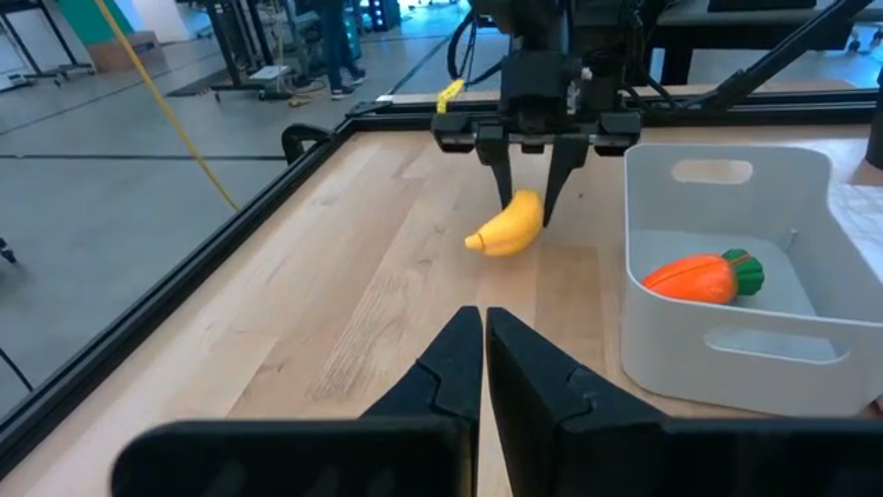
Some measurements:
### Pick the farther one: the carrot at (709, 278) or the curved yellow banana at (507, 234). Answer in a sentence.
Of the two, the carrot at (709, 278) and the curved yellow banana at (507, 234), the farther is the curved yellow banana.

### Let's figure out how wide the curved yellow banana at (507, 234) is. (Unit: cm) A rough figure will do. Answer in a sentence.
Width-wise, the curved yellow banana at (507, 234) comes in at 3 cm.

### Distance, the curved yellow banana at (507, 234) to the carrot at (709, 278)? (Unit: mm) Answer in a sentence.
The curved yellow banana at (507, 234) and the carrot at (709, 278) are 144 mm apart.

